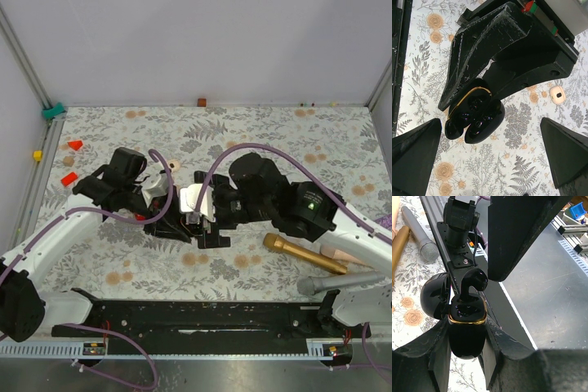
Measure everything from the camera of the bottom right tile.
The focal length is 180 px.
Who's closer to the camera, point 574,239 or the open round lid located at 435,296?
That's the open round lid located at 435,296.
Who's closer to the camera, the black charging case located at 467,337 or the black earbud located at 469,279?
That's the black charging case.
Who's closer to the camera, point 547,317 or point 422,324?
That's point 422,324.
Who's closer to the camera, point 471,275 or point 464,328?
That's point 464,328.
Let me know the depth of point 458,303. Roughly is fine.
The camera is 11cm from point 458,303.
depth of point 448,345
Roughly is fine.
10cm, roughly.
